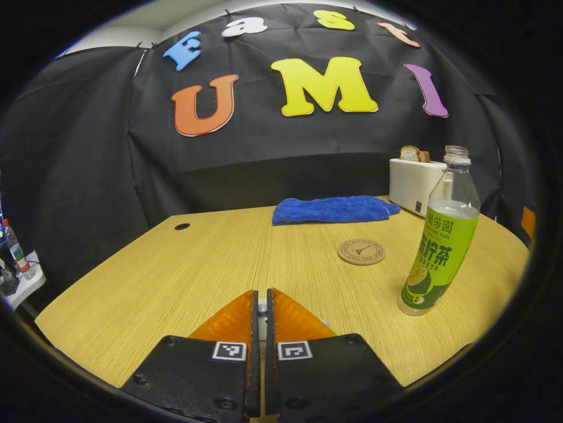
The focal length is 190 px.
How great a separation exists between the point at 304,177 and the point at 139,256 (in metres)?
0.544

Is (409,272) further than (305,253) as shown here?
No

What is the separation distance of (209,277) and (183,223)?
368 millimetres

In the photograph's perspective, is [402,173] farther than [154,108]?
No

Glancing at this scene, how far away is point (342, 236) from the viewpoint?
1.222 ft

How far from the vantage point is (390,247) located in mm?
300

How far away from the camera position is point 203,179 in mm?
638

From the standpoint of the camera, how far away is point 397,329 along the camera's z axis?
0.431 feet

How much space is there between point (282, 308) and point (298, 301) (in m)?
0.113

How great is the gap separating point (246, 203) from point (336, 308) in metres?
0.527

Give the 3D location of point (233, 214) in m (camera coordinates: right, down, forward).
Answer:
(-0.156, 0.012, 0.598)

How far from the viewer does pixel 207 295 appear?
0.742ft

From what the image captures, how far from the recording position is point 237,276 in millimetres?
273

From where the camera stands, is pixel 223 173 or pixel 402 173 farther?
pixel 223 173

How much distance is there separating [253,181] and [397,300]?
1.833 feet

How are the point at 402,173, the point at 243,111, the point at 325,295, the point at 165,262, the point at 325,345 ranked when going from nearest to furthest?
the point at 325,345 < the point at 325,295 < the point at 165,262 < the point at 402,173 < the point at 243,111

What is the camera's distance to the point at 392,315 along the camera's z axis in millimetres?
155

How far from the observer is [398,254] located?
0.275 m

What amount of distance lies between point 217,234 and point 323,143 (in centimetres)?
44.2

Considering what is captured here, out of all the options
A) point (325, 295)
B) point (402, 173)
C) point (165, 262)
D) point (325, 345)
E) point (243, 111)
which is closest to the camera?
point (325, 345)

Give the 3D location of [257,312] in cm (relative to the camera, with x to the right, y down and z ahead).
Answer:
(-1.4, 7.6, 10.6)

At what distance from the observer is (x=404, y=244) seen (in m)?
0.298

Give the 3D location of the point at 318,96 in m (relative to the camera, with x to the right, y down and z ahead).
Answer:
(0.136, -0.436, 0.508)
